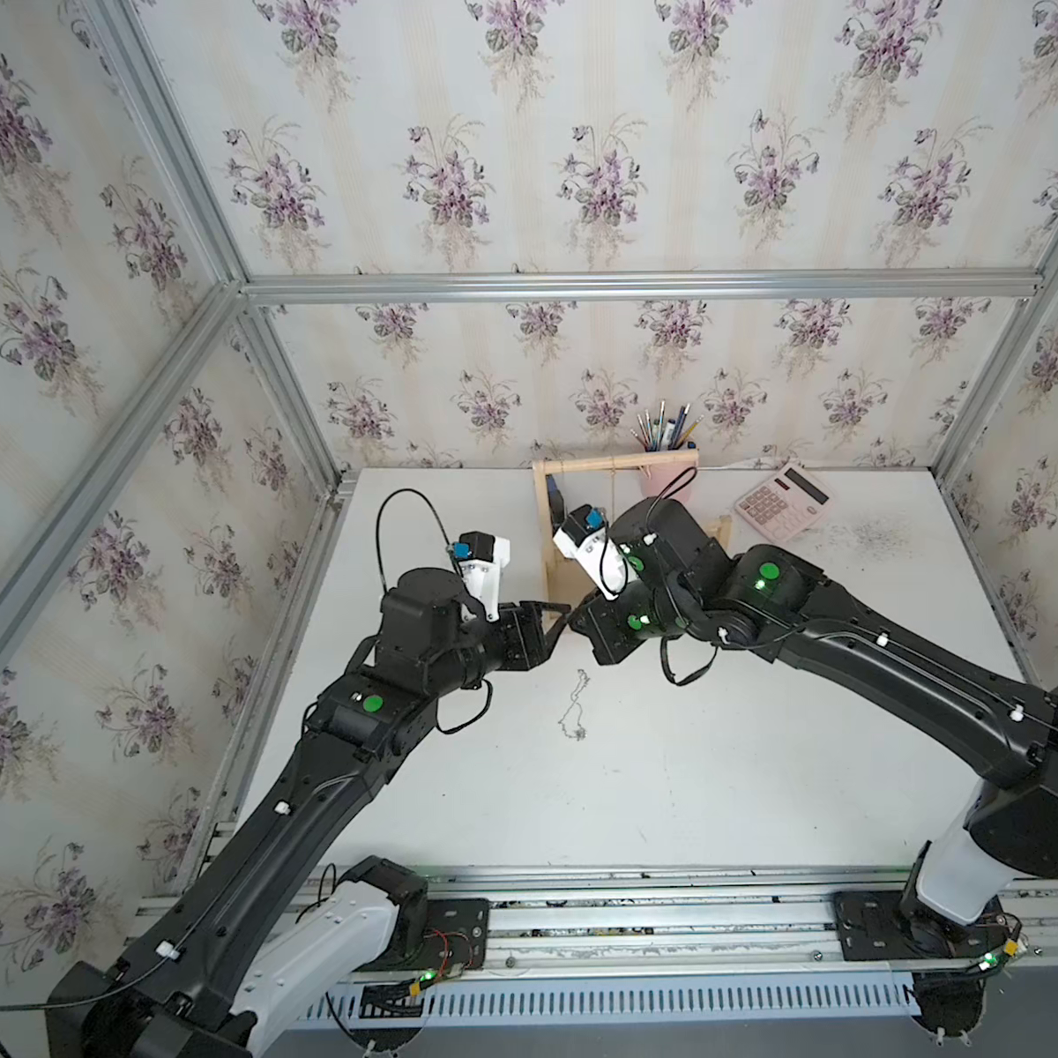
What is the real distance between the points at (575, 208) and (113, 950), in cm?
107.8
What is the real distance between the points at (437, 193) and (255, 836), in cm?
81.1
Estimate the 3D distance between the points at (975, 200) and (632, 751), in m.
0.909
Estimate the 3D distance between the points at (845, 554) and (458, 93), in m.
0.888
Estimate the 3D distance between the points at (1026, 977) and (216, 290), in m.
1.341
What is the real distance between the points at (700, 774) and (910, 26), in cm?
96.3
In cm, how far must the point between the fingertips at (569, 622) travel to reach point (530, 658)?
7.9
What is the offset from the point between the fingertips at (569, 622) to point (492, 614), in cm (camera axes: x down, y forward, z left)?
-1.5, -4.0, 7.6
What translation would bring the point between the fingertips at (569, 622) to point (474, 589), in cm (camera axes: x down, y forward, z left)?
-4.0, -4.1, 9.4
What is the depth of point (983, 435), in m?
1.165
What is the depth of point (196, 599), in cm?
89.2
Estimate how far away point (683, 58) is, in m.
0.785
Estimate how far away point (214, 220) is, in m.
0.869
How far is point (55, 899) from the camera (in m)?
0.657
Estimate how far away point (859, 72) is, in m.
0.798
